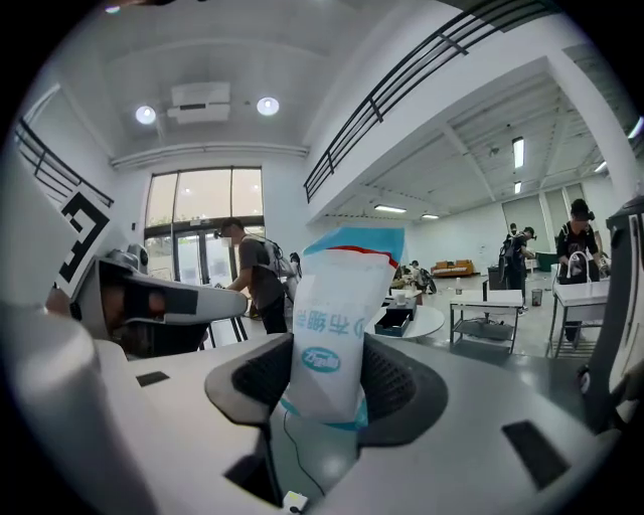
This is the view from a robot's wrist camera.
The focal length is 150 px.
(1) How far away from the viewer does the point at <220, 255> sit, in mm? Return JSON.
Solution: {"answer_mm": 3776}
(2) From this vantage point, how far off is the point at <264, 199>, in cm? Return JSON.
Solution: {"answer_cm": 401.9}
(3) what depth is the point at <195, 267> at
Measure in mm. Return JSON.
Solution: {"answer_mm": 3476}
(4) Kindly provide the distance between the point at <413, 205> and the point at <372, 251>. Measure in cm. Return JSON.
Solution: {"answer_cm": 553.2}
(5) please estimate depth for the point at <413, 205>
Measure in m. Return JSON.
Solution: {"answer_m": 4.515}
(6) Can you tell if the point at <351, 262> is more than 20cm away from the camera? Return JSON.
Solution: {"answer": false}
